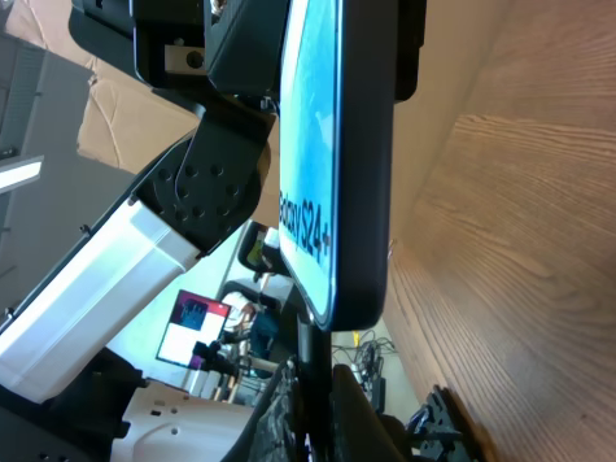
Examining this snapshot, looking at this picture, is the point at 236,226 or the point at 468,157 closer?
the point at 236,226

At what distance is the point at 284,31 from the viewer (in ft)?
0.363

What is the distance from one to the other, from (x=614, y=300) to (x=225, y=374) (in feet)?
8.045

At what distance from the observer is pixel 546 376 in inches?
15.97

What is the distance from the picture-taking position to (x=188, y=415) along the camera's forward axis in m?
0.351

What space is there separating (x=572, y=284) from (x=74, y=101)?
4.070m

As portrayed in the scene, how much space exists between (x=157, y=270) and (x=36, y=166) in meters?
3.906

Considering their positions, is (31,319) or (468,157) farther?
(468,157)

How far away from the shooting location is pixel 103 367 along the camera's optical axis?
1.162 feet

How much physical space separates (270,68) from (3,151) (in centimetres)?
429.9

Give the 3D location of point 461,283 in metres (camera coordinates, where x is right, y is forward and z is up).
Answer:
(0.229, 0.615, -0.078)

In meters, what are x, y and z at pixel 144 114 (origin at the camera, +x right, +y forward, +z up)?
(-0.312, 0.816, 0.223)

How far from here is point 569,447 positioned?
356 mm

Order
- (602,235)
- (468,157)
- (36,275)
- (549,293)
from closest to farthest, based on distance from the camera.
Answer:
(602,235), (549,293), (468,157), (36,275)

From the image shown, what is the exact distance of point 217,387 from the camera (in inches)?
101.84

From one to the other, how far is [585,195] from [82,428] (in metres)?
0.522

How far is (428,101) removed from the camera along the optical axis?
0.857 metres

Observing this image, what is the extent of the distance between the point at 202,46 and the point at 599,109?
1.615ft

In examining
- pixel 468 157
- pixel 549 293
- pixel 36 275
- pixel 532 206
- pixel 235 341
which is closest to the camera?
pixel 549 293

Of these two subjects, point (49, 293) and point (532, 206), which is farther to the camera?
point (532, 206)

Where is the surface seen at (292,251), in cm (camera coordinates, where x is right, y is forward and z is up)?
(-0.3, 9.2, -0.4)

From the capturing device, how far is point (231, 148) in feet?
0.782

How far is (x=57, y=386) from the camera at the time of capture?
316mm
